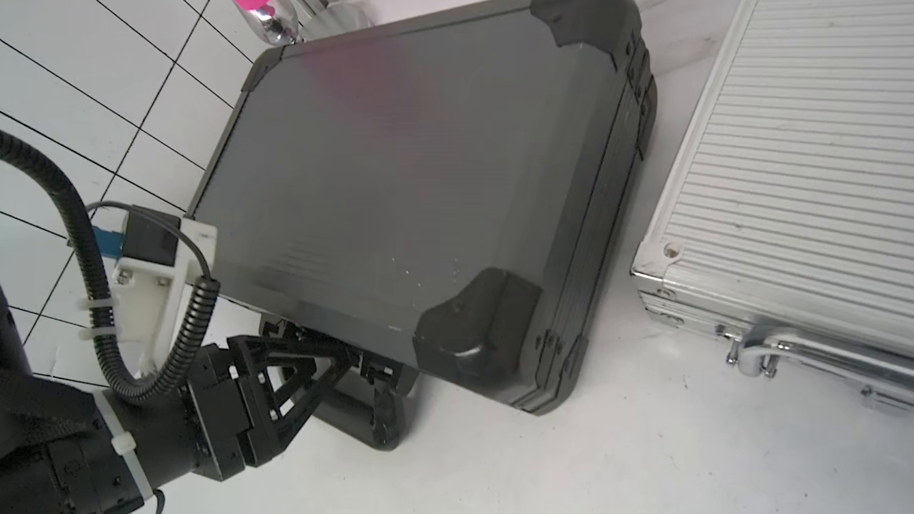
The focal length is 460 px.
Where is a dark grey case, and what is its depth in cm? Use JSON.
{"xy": [412, 190], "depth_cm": 25.9}
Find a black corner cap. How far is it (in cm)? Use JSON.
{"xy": [472, 333], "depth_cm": 20.6}
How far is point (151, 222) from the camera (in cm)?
24.1
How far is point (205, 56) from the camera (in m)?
0.533
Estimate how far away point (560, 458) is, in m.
0.263
